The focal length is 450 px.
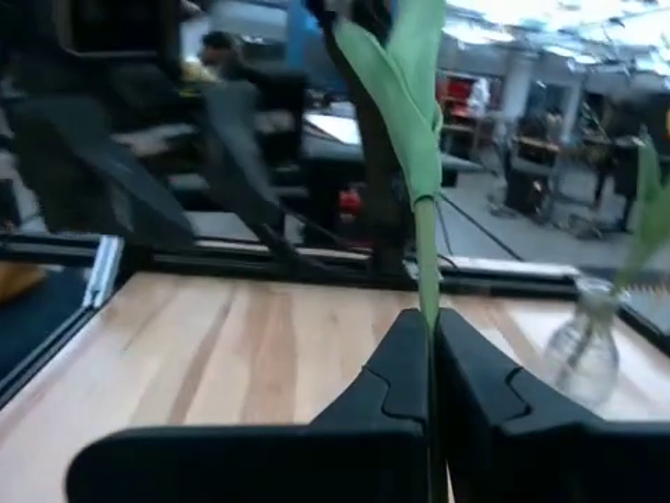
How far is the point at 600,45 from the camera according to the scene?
4414 mm

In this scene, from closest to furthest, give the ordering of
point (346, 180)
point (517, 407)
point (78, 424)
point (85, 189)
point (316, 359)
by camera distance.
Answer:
point (517, 407)
point (85, 189)
point (78, 424)
point (316, 359)
point (346, 180)

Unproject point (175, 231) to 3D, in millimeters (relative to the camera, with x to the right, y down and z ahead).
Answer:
(-61, -8, 181)

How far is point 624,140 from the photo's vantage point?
14.498 feet

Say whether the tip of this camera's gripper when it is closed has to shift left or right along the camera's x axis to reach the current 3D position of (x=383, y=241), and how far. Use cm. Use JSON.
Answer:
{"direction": "right", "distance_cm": 5.1}

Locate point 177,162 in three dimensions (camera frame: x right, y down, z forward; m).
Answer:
(-0.080, -0.046, 0.244)

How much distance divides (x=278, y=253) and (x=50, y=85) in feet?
1.525

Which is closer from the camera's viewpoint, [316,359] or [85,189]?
[85,189]

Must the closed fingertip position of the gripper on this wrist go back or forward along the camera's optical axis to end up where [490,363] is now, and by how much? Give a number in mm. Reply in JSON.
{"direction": "back", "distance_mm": 34}

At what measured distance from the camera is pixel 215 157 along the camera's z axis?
0.745 ft

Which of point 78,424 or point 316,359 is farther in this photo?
point 316,359

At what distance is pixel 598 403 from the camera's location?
417 millimetres

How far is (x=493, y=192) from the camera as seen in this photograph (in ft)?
17.525

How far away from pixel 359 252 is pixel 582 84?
4.964 metres

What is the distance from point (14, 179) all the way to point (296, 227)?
759 millimetres

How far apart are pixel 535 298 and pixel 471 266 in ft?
0.399

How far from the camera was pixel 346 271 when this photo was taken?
691 millimetres

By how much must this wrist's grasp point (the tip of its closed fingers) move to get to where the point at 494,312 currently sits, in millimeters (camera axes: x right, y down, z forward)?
(215, 71, 542)

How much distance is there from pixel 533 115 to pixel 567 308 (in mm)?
4904

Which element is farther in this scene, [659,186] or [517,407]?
[659,186]

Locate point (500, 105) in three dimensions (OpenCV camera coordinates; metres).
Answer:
(1.920, -1.692, 5.051)

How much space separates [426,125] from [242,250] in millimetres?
638

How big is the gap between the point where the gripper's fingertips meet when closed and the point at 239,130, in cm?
15.1

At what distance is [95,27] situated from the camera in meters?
0.213

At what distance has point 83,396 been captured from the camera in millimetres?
424

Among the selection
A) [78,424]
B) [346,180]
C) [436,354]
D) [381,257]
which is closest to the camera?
[436,354]

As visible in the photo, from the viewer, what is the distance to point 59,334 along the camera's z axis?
51.5 centimetres
